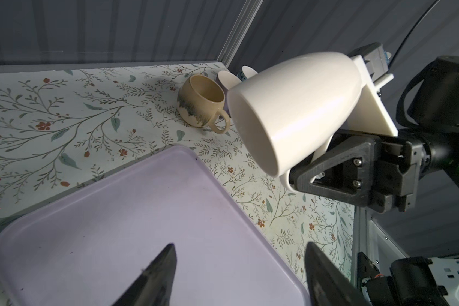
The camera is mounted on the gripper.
[request] Hey, how wide's the beige mug at (202, 103)? Answer in a sentence.
[reply] My estimate is 9.9 centimetres.
[request] Which is more close to camera, the white mug at (290, 109) or the beige mug at (202, 103)? Tell me briefly.
[reply] Looks like the white mug.
[request] The lavender tray at (120, 225) is how far from the white mug at (290, 109)? Answer in a sentence.
[reply] That's roughly 26.6 centimetres.
